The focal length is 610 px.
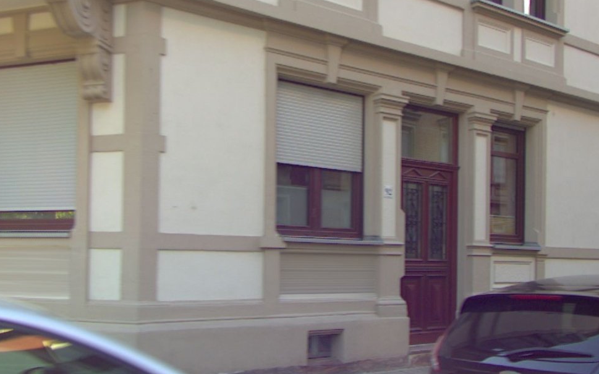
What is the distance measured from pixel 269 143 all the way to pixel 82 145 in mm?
2091

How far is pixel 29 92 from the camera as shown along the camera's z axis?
6.46 meters

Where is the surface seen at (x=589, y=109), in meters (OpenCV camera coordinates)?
(4.86, -1.21, 11.31)

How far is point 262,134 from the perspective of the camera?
22.7 feet

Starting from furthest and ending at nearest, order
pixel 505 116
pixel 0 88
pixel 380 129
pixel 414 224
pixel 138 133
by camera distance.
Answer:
1. pixel 505 116
2. pixel 414 224
3. pixel 380 129
4. pixel 0 88
5. pixel 138 133

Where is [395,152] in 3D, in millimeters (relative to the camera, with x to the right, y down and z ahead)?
(1219, -413, 8241)

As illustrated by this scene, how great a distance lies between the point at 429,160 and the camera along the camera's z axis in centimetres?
890

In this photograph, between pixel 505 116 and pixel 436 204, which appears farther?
pixel 505 116

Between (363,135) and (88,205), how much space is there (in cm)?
365

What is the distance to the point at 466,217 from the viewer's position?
29.7ft

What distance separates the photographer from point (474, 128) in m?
9.29

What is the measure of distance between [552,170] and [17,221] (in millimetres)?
8190

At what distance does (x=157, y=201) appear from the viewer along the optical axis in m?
6.09

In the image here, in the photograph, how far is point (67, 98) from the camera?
20.9ft

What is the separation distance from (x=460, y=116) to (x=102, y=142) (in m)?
5.40

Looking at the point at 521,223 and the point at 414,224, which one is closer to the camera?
the point at 414,224

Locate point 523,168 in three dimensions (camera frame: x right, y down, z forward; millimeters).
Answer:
(3465, -244, 10234)

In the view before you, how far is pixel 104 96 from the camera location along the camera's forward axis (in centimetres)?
608

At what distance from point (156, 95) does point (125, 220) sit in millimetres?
1263

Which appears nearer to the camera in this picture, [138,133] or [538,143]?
[138,133]

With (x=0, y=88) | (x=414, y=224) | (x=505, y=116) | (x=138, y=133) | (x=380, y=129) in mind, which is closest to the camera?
(x=138, y=133)

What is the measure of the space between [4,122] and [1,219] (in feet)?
3.42

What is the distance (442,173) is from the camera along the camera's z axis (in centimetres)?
908
